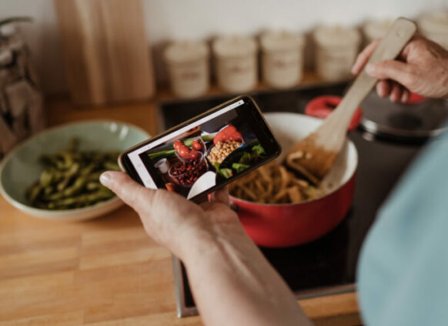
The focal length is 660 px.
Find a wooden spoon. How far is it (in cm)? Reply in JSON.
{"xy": [339, 119], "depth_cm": 91.8}
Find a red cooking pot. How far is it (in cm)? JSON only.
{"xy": [307, 211], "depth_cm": 81.2}
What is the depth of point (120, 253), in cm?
87.9
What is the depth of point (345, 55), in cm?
114.6
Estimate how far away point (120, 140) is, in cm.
102.6
